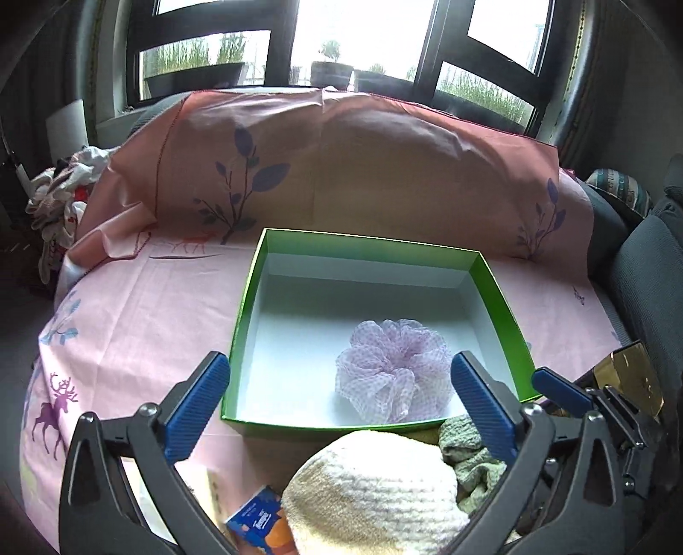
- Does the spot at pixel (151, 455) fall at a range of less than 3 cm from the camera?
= No.
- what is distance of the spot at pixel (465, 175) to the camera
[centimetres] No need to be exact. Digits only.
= 39
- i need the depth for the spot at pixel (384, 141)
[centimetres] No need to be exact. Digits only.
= 37
